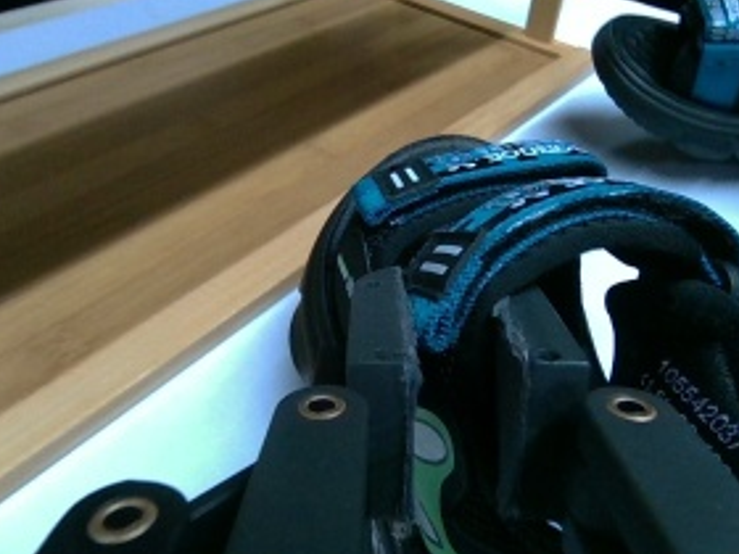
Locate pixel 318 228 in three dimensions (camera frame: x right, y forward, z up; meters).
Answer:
(-0.021, 0.240, 0.020)

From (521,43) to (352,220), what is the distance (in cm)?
29.8

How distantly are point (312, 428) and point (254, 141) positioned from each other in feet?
0.814

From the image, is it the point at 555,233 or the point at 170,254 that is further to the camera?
the point at 170,254

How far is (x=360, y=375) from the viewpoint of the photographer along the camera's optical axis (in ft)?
0.247

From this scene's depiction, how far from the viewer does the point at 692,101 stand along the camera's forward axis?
10.05 inches

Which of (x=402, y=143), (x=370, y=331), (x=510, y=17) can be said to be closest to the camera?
(x=370, y=331)

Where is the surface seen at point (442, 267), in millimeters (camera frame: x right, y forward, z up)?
(12, 92, 1)

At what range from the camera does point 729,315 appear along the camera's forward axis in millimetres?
91

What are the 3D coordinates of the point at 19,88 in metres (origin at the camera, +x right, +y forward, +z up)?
(-0.191, 0.319, 0.103)

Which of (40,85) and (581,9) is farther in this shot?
(581,9)

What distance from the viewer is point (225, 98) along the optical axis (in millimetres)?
322

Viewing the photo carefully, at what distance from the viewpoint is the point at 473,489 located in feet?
0.298

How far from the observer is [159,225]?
0.803ft

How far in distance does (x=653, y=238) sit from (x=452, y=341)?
3.9 centimetres

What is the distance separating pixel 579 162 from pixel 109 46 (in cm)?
32.5

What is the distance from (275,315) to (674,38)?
22.9 centimetres

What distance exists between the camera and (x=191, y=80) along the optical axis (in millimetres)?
335

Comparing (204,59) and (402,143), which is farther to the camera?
(204,59)

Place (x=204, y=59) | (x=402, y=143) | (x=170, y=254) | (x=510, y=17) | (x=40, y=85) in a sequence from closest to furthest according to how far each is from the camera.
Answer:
1. (x=170, y=254)
2. (x=402, y=143)
3. (x=40, y=85)
4. (x=204, y=59)
5. (x=510, y=17)

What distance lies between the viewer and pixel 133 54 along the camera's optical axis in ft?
1.158

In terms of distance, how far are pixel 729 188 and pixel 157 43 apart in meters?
0.343

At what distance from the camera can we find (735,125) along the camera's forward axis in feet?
0.827
